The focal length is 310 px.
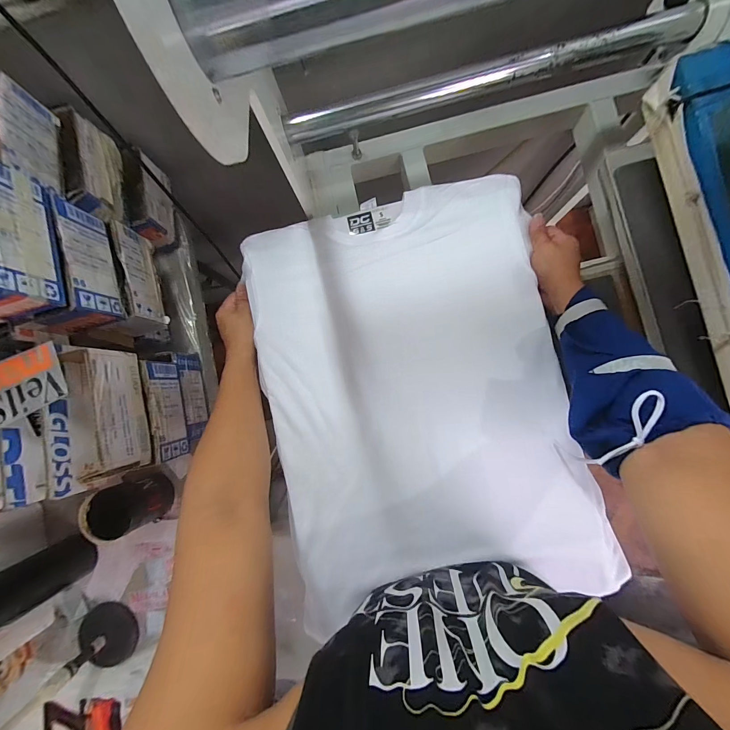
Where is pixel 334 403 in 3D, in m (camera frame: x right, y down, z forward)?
(-0.043, 0.054, 0.442)

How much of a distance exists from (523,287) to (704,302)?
0.18 meters

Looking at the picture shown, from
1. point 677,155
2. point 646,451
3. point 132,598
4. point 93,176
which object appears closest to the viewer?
point 646,451

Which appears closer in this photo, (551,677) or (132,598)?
(551,677)

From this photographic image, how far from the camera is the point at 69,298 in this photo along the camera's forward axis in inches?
14.68

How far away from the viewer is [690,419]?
0.27 m

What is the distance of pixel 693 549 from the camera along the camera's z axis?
0.696 ft

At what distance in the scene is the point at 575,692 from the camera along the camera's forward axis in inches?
6.51

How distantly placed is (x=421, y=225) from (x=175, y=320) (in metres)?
0.50

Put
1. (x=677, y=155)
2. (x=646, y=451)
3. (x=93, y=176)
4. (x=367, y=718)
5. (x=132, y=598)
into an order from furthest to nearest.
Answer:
(x=132, y=598) > (x=93, y=176) > (x=677, y=155) > (x=646, y=451) > (x=367, y=718)

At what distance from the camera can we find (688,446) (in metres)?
0.26

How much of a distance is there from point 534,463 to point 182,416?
53.1 centimetres

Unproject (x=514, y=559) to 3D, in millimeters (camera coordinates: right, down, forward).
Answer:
(194, 252, 404)

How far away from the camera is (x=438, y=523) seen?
1.368 ft

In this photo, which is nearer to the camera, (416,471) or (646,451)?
(646,451)

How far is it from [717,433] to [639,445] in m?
0.06

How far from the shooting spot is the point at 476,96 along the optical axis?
51.2 centimetres

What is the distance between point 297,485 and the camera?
17.29 inches

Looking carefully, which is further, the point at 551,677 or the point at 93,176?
the point at 93,176

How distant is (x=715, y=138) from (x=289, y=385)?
0.55 metres

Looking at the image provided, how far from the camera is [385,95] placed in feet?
1.65

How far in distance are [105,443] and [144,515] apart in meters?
0.25

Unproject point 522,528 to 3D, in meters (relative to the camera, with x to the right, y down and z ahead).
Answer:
(0.207, 0.214, 0.408)
